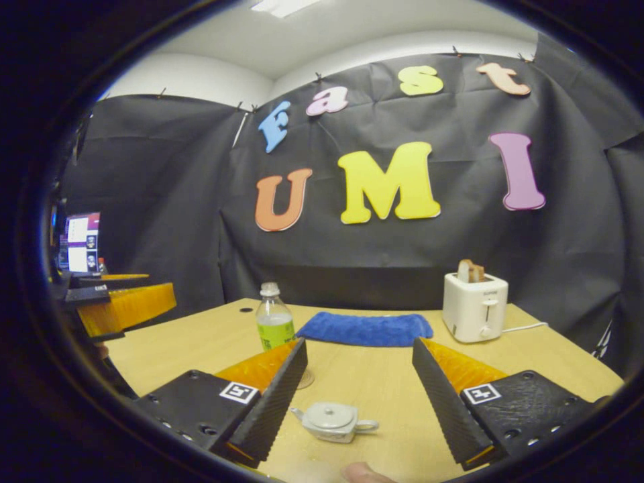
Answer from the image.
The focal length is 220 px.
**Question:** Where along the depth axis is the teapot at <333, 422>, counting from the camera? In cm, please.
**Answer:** 15.3 centimeters

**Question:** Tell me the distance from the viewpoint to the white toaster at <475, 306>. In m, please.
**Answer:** 0.360 meters

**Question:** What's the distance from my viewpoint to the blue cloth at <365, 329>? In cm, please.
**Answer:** 56.5 centimeters

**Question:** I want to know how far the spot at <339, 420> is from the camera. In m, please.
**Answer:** 0.154 meters

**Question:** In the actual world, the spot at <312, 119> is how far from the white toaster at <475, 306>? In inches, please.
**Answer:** 43.2 inches

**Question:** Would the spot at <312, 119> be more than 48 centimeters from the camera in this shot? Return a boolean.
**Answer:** true

